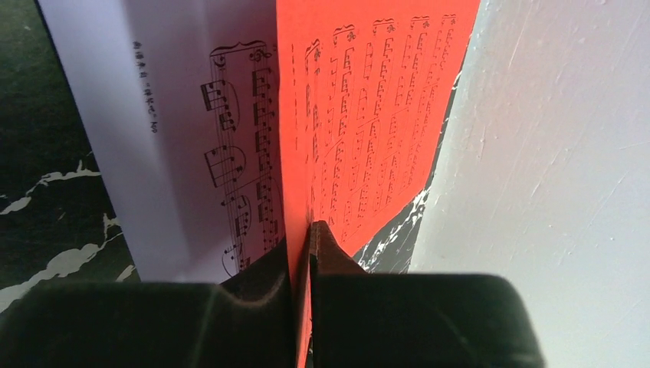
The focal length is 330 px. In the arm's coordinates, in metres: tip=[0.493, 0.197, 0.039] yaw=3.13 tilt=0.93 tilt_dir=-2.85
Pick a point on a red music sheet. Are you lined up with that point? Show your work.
Red music sheet: at (371, 53)
Spot straight below the gripper: (269, 205)
Offset right in the image ~ 0.080 m
Offset up in the image ~ 0.056 m
Image right, in the arm's axes = (cos(yaw), sin(yaw)) = (cos(3.13), sin(3.13)) = (-1.000, 0.012)
Image up, in the arm's axes = (-sin(yaw), cos(yaw)) = (-0.012, -1.000)
Move = offset right * image right + offset up * image up = 0.080 * (-1.000, 0.012) + 0.056 * (-0.012, -1.000) = (-0.081, -0.055) m
Target = tip + move = (0.493, 0.197) + (-0.081, -0.055) = (0.412, 0.142) m
Length of the move = sqrt((-0.081)**2 + (-0.055)**2) = 0.098 m
Lined up (within 0.02 m)? 0.098 >= 0.02, so no
